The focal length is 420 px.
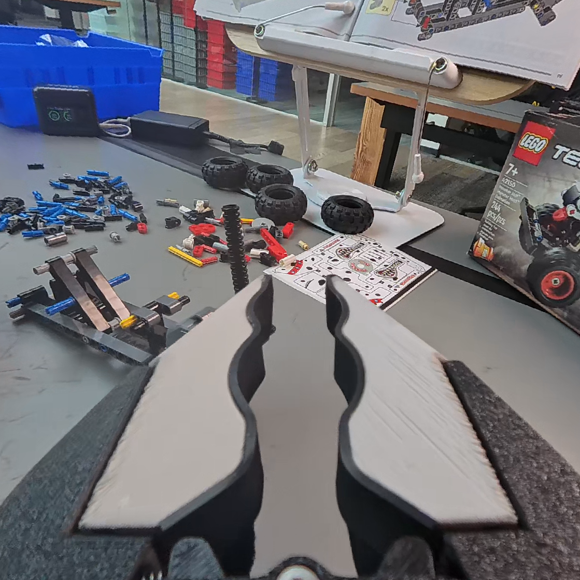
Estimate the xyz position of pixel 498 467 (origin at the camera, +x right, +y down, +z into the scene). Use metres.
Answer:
(0.036, 0.031, 0.068)

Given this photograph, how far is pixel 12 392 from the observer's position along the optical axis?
0.227 meters

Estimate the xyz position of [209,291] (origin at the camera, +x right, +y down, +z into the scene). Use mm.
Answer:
(-62, 5, 333)

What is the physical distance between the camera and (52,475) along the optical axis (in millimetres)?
69

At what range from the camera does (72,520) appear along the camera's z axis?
0.202 ft

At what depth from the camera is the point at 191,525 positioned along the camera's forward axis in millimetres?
62

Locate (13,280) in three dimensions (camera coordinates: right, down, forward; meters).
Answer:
(-0.203, -0.003, 0.316)

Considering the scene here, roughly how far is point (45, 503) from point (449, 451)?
0.067m

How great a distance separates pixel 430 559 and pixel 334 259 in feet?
1.154

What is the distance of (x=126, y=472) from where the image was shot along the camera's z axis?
0.069m

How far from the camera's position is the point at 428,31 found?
372 millimetres

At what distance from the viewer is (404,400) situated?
83mm

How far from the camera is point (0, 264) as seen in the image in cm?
33.2

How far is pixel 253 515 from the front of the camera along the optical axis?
7.4 cm
